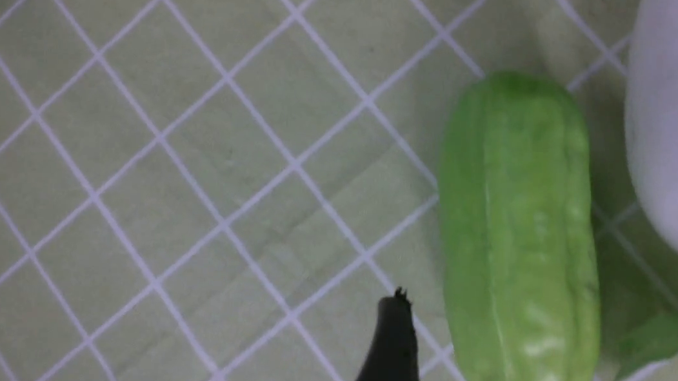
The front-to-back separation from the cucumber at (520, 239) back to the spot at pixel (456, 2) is 56mm.
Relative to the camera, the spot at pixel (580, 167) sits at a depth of 193mm.
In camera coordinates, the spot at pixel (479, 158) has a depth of 193mm.
